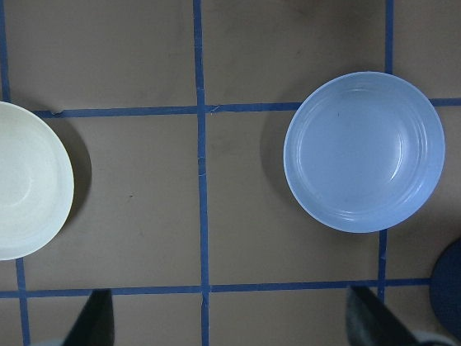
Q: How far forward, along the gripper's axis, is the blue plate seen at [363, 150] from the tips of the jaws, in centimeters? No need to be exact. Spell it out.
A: thirty-four centimetres
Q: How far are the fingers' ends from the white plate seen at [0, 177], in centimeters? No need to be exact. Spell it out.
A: forty-three centimetres
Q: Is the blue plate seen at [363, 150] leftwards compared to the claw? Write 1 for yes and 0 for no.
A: 0
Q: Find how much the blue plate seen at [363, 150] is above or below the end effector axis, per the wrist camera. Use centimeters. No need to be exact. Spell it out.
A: up: three centimetres
